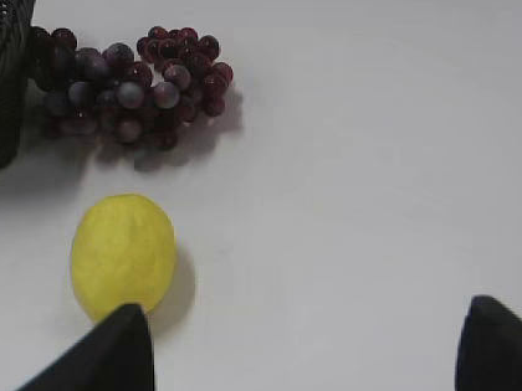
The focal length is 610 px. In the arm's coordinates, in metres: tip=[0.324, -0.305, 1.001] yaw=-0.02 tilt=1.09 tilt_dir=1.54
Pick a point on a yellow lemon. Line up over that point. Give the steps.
Yellow lemon: at (123, 257)
Going straight down, the gripper lands: below the image
Gap right in the image ≈ -0.100 m
Gap up in the image ≈ 0.147 m
Image right, in the arm's axes = (cos(yaw), sin(yaw)) = (cos(-0.02), sin(-0.02)) = (1.000, -0.020)
Image up, in the arm's axes = (-sin(yaw), cos(yaw)) = (0.020, 1.000)
Move = gap right × image right + gap up × image up = -0.100 × (1.000, -0.020) + 0.147 × (0.020, 1.000) = (-0.097, 0.149) m
Goal = tip + move = (0.324, -0.305) + (-0.097, 0.149) = (0.227, -0.156) m
Distance to move = √((-0.097)² + 0.149²) = 0.178 m
Lined up before the move (within 0.02 m)? 0.178 ≥ 0.02, so no
